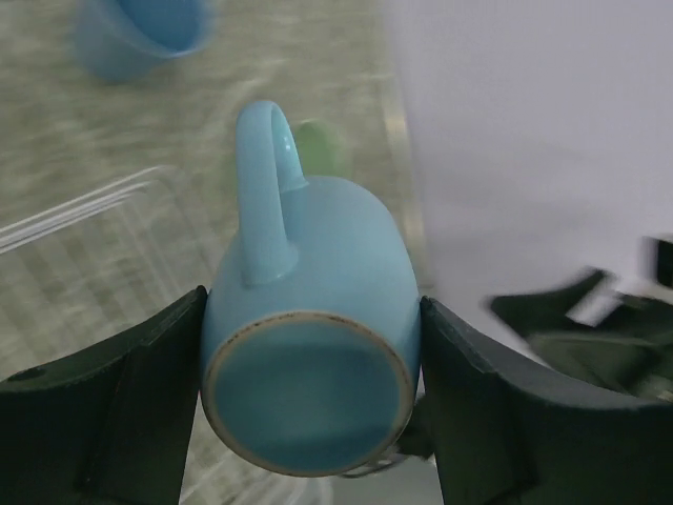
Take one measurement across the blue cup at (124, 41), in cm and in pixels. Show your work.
Physical size ≈ 10.8 cm
Opposite edges: (74, 41), (204, 41)
Size in the image = 204 − 74 = 130 px
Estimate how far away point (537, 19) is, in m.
0.596
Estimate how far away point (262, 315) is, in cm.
10.1
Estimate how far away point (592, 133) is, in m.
0.600
